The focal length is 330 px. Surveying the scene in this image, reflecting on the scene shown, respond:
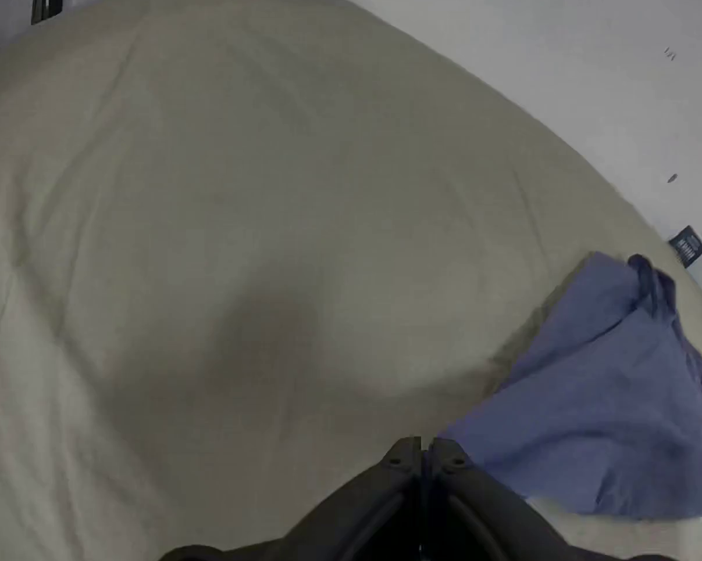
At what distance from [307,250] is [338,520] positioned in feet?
0.52

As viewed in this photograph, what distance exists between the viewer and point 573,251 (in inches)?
13.21

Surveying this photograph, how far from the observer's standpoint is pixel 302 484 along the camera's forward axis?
0.13m

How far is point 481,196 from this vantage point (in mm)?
313

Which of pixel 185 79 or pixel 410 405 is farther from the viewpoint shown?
pixel 185 79

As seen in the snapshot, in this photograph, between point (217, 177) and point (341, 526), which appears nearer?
point (341, 526)

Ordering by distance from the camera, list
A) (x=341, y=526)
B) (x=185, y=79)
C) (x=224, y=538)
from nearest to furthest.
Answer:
(x=341, y=526), (x=224, y=538), (x=185, y=79)

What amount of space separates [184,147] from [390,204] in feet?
0.53

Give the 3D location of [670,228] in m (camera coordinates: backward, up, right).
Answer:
(-0.802, 0.227, 1.148)

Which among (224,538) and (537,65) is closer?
(224,538)

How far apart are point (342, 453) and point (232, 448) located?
5.0cm

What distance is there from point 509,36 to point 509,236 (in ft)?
2.66

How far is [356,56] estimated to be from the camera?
0.44 m

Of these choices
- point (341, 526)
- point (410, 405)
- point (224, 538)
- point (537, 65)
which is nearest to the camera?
point (341, 526)

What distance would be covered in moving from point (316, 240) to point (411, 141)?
0.19 m

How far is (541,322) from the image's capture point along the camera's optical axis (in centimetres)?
23.7

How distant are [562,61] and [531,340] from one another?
3.026 ft

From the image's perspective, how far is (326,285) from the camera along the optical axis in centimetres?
19.0

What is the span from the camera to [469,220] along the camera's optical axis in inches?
10.89

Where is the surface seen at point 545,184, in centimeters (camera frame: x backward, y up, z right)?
(-42.8, 15.4, 28.8)

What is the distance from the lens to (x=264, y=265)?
7.25 inches

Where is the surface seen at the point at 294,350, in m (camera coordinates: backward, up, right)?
(-0.162, -0.034, -0.029)

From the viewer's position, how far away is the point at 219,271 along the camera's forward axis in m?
0.17
